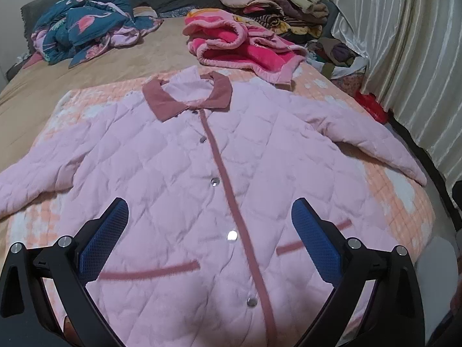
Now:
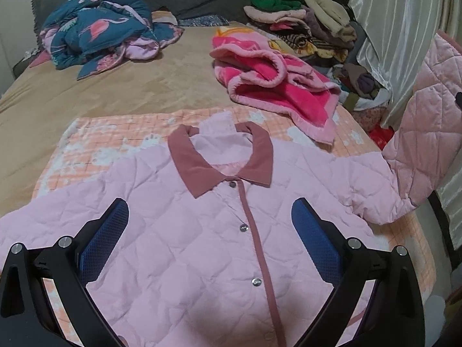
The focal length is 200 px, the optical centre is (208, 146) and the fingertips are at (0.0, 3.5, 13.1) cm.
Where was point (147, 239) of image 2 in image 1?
[120, 154]
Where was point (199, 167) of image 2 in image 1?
[167, 101]
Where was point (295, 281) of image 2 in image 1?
[254, 179]
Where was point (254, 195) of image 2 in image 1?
[214, 118]
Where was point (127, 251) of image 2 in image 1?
[103, 163]
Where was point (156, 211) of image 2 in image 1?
[129, 134]
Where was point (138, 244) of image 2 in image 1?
[113, 158]
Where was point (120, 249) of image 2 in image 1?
[97, 164]
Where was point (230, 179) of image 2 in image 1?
[192, 108]
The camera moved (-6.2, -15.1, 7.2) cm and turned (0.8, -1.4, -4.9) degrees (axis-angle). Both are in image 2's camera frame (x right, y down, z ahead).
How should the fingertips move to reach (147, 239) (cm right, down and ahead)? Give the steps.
In image 1: (120, 154)
Lens distortion: too large to triangulate
Depth ~ 29.9 cm
Right of the camera ~ -10.4 cm
Down from the camera ~ 15.8 cm
From the fingertips = (right, down, depth) - fingertips = (-10.4, 15.8, 29.9) - (0.0, 3.5, 13.1) = (-10.4, 12.3, 16.8) cm
Between the fingers? no
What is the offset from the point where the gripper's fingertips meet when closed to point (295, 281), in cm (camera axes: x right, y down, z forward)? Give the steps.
In image 1: (254, 179)
Lens distortion: too large to triangulate
Depth ~ 24.7 cm
Right of the camera ~ 14.2 cm
Down from the camera ~ 22.0 cm
From the fingertips = (right, down, depth) - fingertips = (14.2, 22.0, 24.7) - (0.0, 3.5, 13.1) = (14.2, 18.5, 11.6) cm
Between the fingers? no
